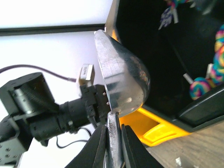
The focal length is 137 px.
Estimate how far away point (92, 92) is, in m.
0.25
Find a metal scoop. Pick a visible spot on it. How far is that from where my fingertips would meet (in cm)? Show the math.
Where the fingertips would meet: at (113, 133), depth ≈ 9.5 cm
Metal scoop: at (119, 81), depth ≈ 10.0 cm
Forward = object depth − fingertip depth = 10.0 − 9.5 = 0.5 cm
Right of the fingertips ≈ 0.4 cm
Down from the fingertips ≈ -3.7 cm
Total distance = √(forward² + right² + down²) = √(0.5² + 0.4² + (-3.7)²) = 3.8 cm
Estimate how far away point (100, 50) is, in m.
0.11
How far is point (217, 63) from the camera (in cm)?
12.7
